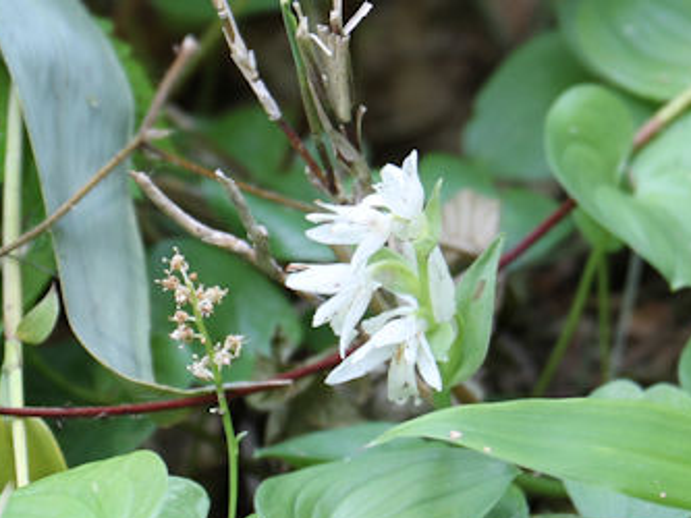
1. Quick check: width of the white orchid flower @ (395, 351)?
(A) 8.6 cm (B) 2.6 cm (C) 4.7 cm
B
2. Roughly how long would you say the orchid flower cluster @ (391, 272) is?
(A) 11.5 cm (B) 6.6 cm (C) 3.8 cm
B
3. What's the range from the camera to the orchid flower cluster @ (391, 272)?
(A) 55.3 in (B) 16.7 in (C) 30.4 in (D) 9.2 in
B
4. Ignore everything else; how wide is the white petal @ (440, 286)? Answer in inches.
0.3 in.
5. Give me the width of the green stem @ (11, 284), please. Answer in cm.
0.5 cm.
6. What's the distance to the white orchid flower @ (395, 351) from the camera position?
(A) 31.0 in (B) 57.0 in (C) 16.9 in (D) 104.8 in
C
